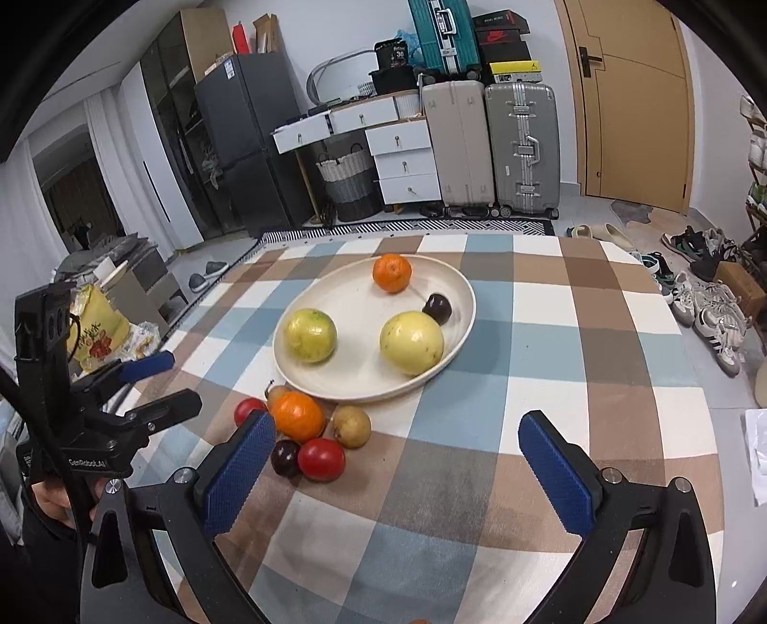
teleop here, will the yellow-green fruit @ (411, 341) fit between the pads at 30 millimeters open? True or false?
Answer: False.
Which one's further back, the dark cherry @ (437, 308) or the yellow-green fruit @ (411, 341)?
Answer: The dark cherry.
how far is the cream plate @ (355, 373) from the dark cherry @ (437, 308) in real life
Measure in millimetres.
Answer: ~94 millimeters.
